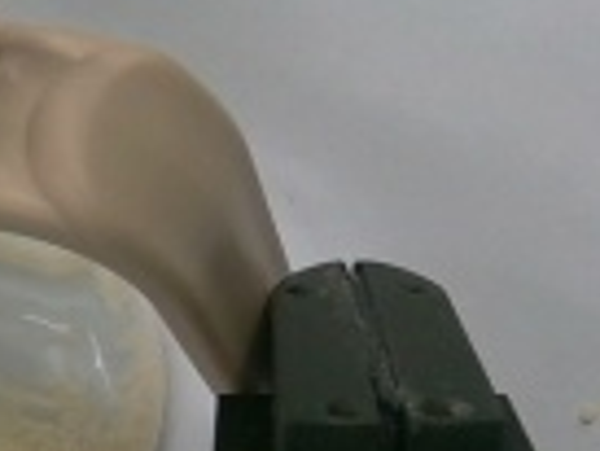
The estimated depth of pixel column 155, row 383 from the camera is 0.158 meters.
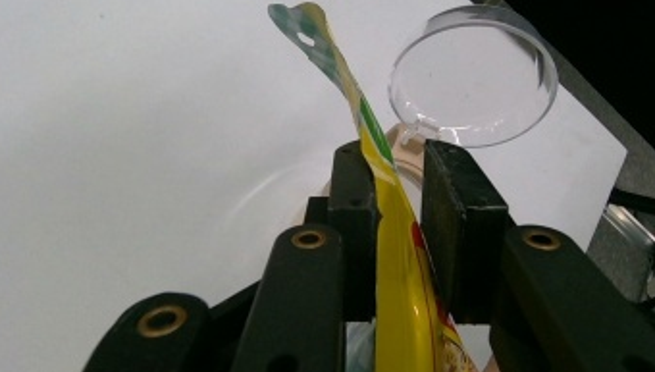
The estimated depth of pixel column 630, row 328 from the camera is 0.052 meters.
